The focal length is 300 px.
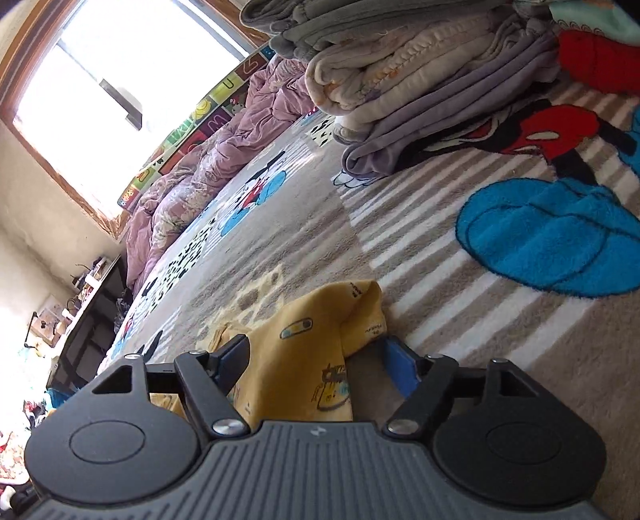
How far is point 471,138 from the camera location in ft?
0.710

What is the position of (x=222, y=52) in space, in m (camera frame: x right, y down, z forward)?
(-0.529, -1.231, 1.291)

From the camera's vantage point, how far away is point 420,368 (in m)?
0.090

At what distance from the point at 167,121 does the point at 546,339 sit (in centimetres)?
186.0

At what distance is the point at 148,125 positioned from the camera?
1405 mm

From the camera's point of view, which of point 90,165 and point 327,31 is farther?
point 90,165

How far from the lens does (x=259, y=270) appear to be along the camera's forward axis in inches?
12.81

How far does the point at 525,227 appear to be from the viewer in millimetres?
128

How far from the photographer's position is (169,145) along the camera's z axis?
1.406 m

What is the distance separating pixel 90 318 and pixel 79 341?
23.8 centimetres

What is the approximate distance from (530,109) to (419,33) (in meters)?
0.119

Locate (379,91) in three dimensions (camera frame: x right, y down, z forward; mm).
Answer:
(59, -167, 239)

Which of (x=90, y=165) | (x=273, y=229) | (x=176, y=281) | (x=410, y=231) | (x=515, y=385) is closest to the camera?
(x=515, y=385)

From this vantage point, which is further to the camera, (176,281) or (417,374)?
(176,281)

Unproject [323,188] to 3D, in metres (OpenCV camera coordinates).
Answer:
(0.009, -0.103, 0.364)

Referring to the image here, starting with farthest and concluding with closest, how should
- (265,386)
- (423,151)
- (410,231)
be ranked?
(423,151) > (410,231) > (265,386)

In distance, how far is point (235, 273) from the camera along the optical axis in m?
0.370

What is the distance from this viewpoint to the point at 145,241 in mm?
1391

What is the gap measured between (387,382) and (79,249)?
2.310m

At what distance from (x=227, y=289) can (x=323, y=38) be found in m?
0.298

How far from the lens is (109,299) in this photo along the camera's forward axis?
1.833 meters

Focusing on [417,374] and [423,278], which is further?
[423,278]

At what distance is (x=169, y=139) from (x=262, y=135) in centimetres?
64.9
